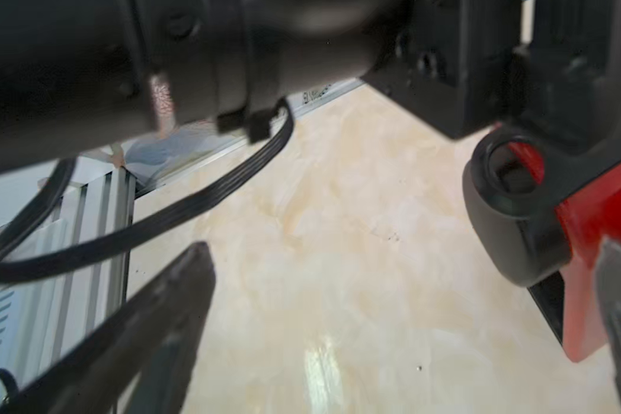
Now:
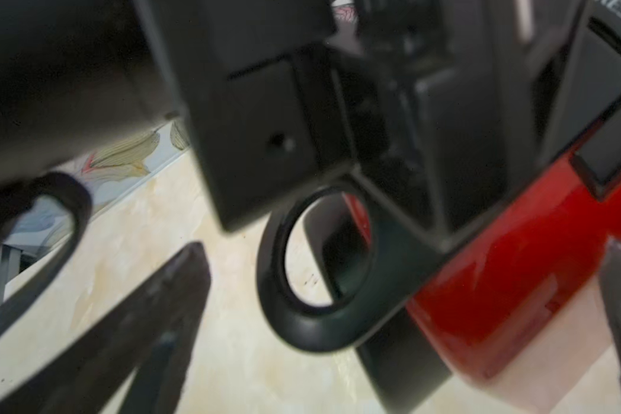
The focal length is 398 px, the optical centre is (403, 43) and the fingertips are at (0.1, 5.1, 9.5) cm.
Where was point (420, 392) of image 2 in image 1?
[555, 258]
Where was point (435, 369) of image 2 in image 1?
[563, 249]
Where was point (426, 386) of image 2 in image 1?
[555, 258]
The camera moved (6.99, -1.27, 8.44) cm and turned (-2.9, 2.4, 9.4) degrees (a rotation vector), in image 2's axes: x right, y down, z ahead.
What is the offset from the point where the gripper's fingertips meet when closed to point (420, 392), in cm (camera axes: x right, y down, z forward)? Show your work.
In image 1: (555, 258)
Lens distortion: small
Corrected for the turn = (555, 258) rotated by (2.9, -2.4, -9.4) degrees = (563, 205)
Parallax in y = 205 − 392 = -187 px
Pixels from centre = 205 − 43 = 162 px
Depth = (focal length × move down − pixels from centre × move ahead) / parallax = (398 × (-1.27) − 162 × 8.44) / (-187) = (-505.46 − 1367.28) / (-187) = -1872.74 / (-187) = 10.0 cm
Right of the camera ≈ 0.4 cm
Down from the camera ≈ 8.2 cm
From the fingertips = (right, down, depth) − fingertips = (0.4, 8.2, 10.0) − (0.1, 5.1, 9.5) = (0.3, 3.1, 0.5) cm
If I closed now, would that point be between the fingertips? no
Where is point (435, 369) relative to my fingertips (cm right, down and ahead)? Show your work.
In image 1: (563, 249)
Lens distortion: small
Corrected for the turn = (563, 249) rotated by (2.9, -2.4, -9.4) degrees = (569, 195)
Parallax in y = 195 − 369 = -174 px
Pixels from centre = 195 − 43 = 152 px
Depth = (focal length × move down − pixels from centre × move ahead) / parallax = (398 × (-1.27) − 152 × 8.44) / (-174) = (-505.46 − 1282.88) / (-174) = -1788.34 / (-174) = 10.3 cm
Right of the camera ≈ 0.8 cm
Down from the camera ≈ 7.9 cm
From the fingertips = (right, down, depth) − fingertips = (0.8, 7.9, 10.3) − (0.1, 5.1, 9.5) = (0.7, 2.8, 0.8) cm
If I closed now, would that point be between the fingertips? no
